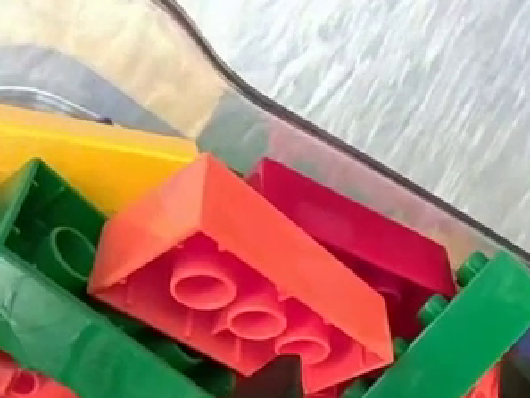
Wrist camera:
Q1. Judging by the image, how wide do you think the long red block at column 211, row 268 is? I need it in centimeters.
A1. About 3.6 cm.

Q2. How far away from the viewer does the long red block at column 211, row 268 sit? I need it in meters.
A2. About 0.112 m.

